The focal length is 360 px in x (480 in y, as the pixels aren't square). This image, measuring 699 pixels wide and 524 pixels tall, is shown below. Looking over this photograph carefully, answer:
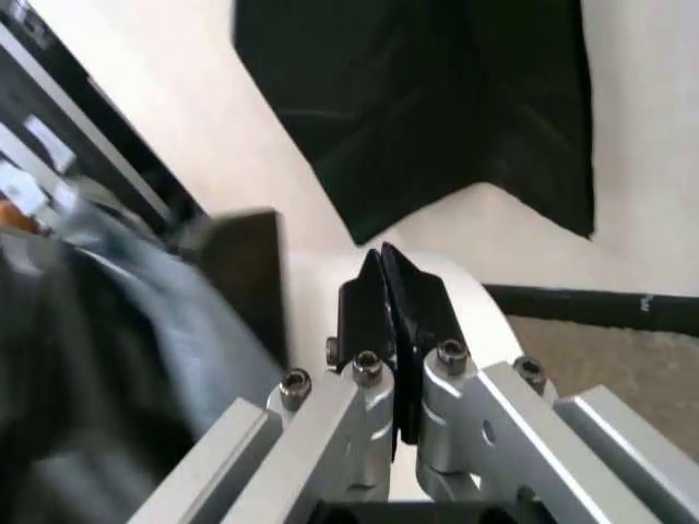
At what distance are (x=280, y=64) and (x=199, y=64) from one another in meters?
0.21

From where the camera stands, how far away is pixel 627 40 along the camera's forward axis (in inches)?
10.32

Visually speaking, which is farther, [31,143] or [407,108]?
[31,143]

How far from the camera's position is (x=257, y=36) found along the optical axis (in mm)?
331

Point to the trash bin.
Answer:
(459,300)

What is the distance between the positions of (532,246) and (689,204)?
0.15 meters

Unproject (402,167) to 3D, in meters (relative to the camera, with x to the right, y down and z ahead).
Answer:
(0.067, -0.084, 0.406)

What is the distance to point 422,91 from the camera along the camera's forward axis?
34.7cm

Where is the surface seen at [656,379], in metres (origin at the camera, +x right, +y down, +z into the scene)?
(0.363, 0.100, 0.403)

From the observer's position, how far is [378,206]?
441mm

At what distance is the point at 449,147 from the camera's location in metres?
0.38

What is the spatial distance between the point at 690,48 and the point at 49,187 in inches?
50.91

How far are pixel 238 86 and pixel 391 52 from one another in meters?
0.25

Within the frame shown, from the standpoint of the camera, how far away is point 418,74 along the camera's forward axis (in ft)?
1.11

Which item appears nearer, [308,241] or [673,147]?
[673,147]

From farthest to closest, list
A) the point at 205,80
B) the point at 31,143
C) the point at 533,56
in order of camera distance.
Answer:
the point at 31,143 > the point at 205,80 > the point at 533,56

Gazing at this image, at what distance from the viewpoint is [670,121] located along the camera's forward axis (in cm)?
28.3

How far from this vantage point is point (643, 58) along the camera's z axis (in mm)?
264
